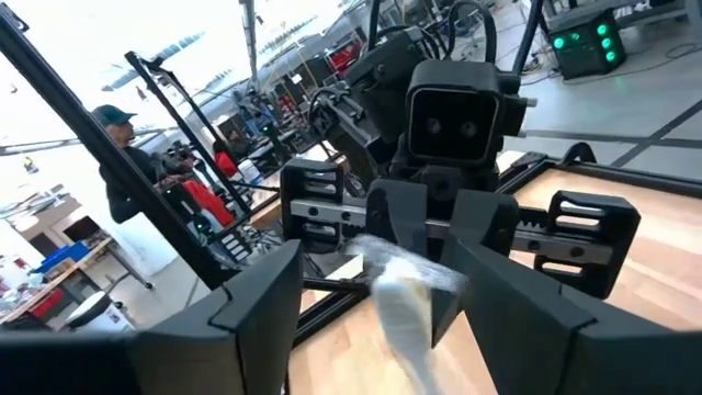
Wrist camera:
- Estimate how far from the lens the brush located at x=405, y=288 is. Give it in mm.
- Estimated at 102 mm.
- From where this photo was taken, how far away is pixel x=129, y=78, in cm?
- Pixel x=129, y=78 sits about 408.1 cm away.
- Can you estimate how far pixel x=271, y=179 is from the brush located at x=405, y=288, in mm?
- My estimate is 2562 mm.
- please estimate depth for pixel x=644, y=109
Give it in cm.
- Looks like 236.8 cm.
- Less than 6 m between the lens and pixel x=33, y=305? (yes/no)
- Yes.
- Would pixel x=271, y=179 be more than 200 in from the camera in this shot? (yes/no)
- No.
